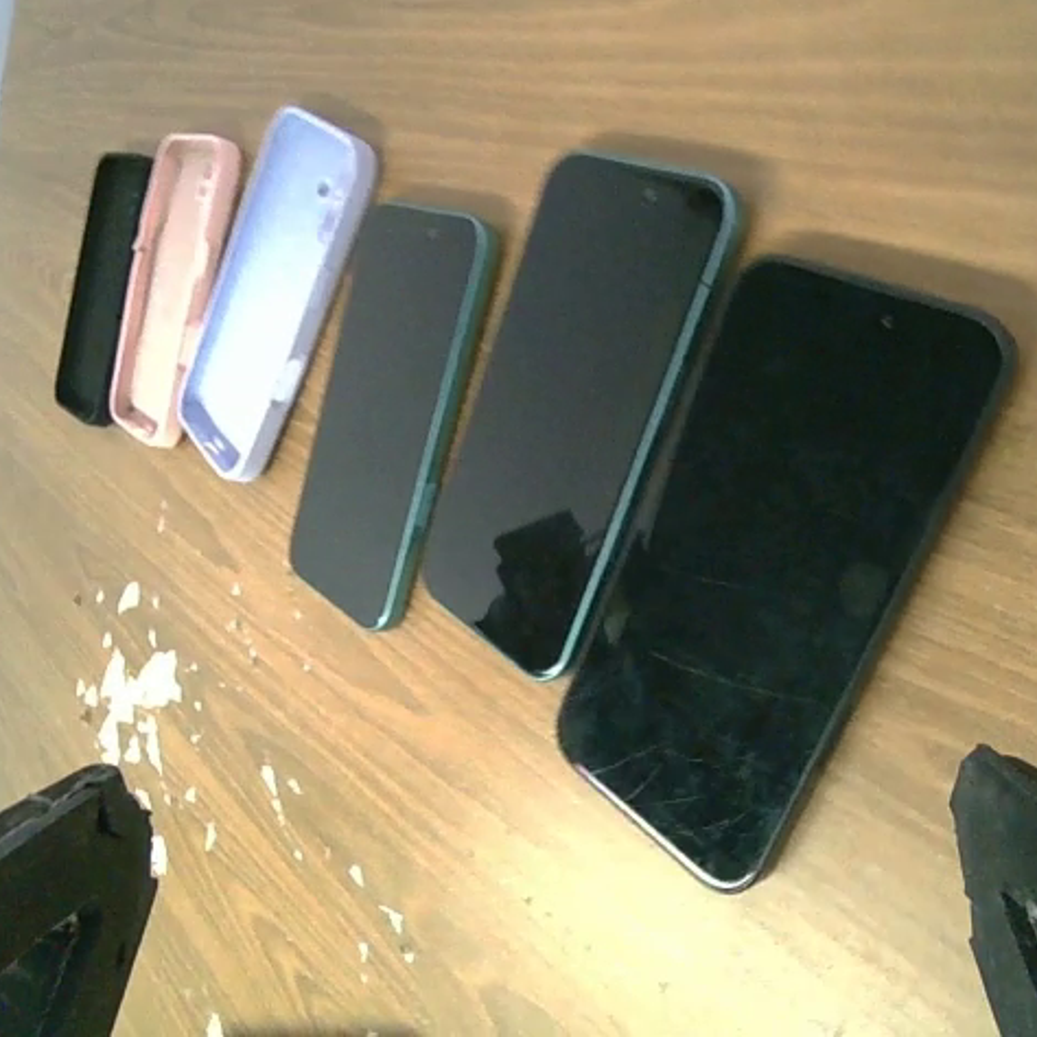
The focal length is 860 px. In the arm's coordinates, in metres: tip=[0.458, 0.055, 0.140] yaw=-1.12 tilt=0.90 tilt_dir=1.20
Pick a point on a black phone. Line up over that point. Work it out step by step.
Black phone: at (421, 281)
Where the gripper would land: (912, 724)
Gap right in the image ~ -0.148 m
Gap up in the image ~ 0.142 m
Image right, in the arm's axes = (cos(yaw), sin(yaw)) = (cos(-1.12), sin(-1.12)) = (0.436, -0.900)
Image up, in the arm's axes = (-sin(yaw), cos(yaw)) = (0.900, 0.436)
Move = gap right * image right + gap up * image up = -0.148 * (0.436, -0.900) + 0.142 * (0.900, 0.436) = (0.063, 0.195) m
Goal = tip + move = (0.458, 0.055) + (0.063, 0.195) = (0.521, 0.250) m
Distance to move = sqrt(0.063**2 + 0.195**2) = 0.205 m
Lined up already (within 0.02 m)? 0.205 >= 0.02, so no
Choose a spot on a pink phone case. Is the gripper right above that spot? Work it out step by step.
Pink phone case: at (187, 211)
Where the gripper would land: (912, 724)
Gap right in the image ~ -0.334 m
Gap up in the image ~ 0.236 m
Image right, in the arm's axes = (cos(yaw), sin(yaw)) = (cos(-1.12), sin(-1.12)) = (0.436, -0.900)
Image up, in the arm's axes = (-sin(yaw), cos(yaw)) = (0.900, 0.436)
Move = gap right * image right + gap up * image up = -0.334 * (0.436, -0.900) + 0.236 * (0.900, 0.436) = (0.067, 0.403) m
Goal = tip + move = (0.458, 0.055) + (0.067, 0.403) = (0.525, 0.458) m
Distance to move = sqrt(0.067**2 + 0.403**2) = 0.409 m
Lined up (within 0.02 m)? 0.409 >= 0.02, so no
